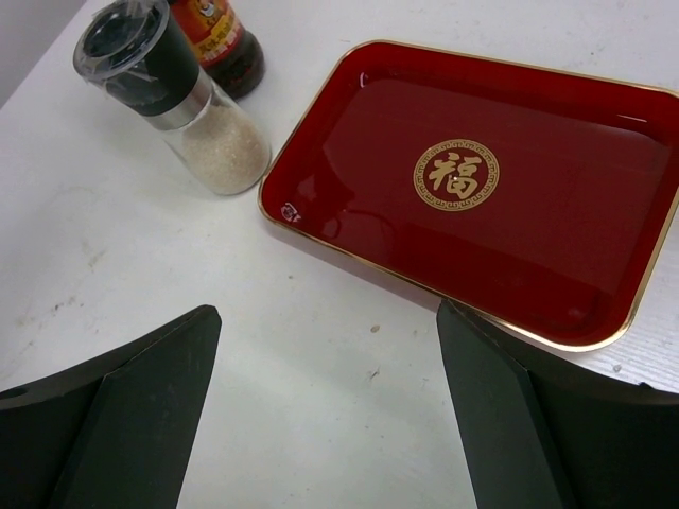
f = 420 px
[request] For the log: distance between the surface at (263,40) and the shaker located at (175,101) in inches? A rough figure will do.
[reply] 7 inches
[request] Can you tell how far the shaker located at (175,101) is from the camera in inches? A rough figure will do.
[reply] 10 inches
[request] I need to know: is the surface at (280,155) nearer the camera than the surface at (93,204) is?
[reply] yes
[request] In this picture, how far from the camera is the surface at (76,304) in inches? A rough figure will do.
[reply] 13 inches
[request] Depth check: is the surface at (132,52) in front of the surface at (263,40) from the camera's point of view?
[reply] yes
